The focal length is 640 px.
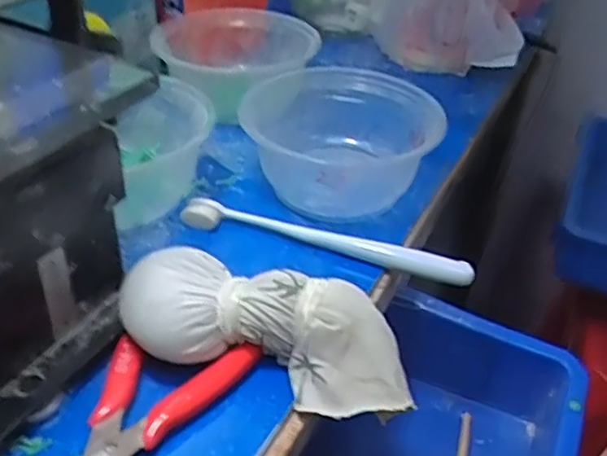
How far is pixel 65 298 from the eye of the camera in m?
0.31

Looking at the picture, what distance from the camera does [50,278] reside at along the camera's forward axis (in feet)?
0.96

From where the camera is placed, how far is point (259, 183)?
452mm

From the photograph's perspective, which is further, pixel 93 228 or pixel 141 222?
pixel 141 222

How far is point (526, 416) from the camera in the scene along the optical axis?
464 mm

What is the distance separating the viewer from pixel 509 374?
45.1 centimetres

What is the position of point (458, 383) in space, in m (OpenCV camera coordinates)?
(0.116, 0.116, 0.477)

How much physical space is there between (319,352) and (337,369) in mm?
12

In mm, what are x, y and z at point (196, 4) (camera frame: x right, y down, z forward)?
(-99, -206, 588)

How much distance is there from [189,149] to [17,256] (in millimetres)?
166

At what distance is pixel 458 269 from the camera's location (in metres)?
0.38

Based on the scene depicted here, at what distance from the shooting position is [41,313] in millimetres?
297

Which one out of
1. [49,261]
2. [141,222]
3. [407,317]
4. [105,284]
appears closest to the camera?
[49,261]

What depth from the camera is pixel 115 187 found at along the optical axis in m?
0.30

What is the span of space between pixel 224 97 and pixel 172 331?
0.24 meters

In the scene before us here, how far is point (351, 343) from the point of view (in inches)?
11.97

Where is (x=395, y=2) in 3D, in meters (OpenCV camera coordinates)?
(0.086, -0.211, 0.595)

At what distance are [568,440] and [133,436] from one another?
0.920ft

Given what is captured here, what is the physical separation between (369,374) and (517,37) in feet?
1.47

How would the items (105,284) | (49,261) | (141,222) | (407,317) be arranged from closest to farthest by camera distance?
(49,261), (105,284), (141,222), (407,317)

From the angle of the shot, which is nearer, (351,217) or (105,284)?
(105,284)

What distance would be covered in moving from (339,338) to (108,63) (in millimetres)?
159

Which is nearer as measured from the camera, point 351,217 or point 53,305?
point 53,305
